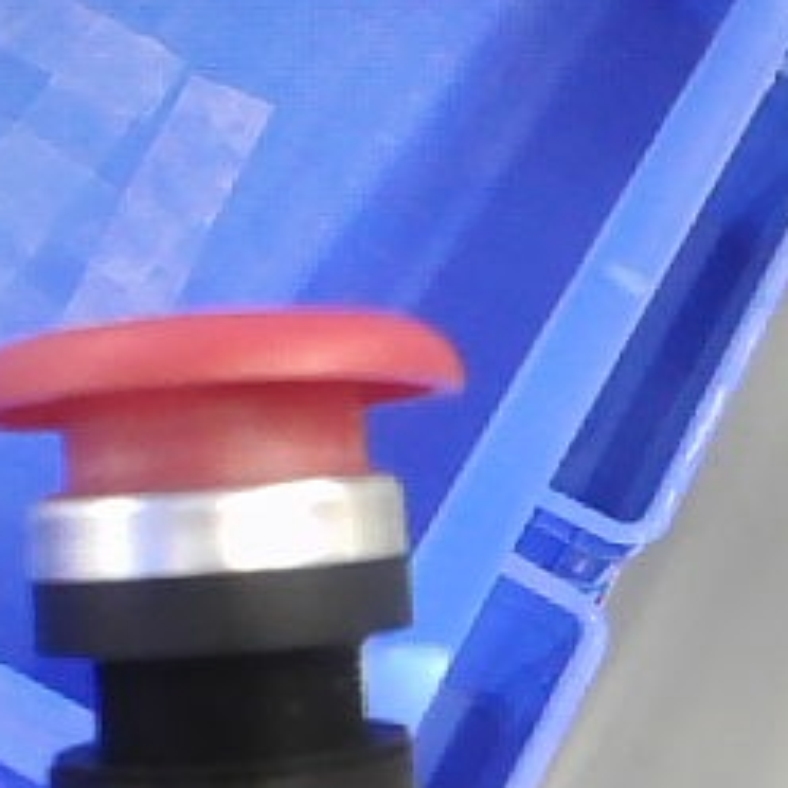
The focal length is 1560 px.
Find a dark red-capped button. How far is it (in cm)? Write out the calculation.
Position in the image: (182, 401)
Edges: (205, 317), (215, 488)
Size in pixels = √((215 - 205)² + (488 - 317)²) = 171 px
True size ≈ 1.2 cm
Depth = focal length · true size / size in pixels = 1560 · 1.2 / 171 = 10.9 cm
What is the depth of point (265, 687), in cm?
11.5
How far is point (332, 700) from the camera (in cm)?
11.8
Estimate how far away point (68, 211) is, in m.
0.516
